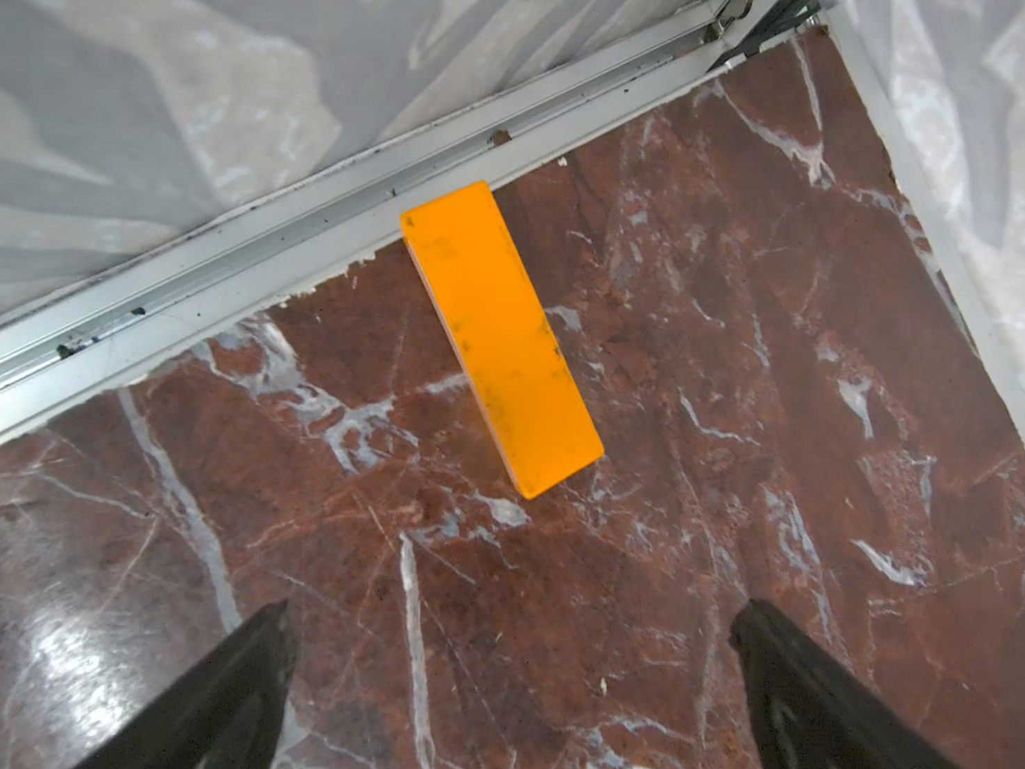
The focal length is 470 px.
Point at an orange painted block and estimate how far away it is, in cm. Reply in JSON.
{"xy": [455, 230], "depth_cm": 14.0}
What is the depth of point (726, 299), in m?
0.172
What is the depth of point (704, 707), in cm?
16.1
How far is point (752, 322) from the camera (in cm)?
17.4
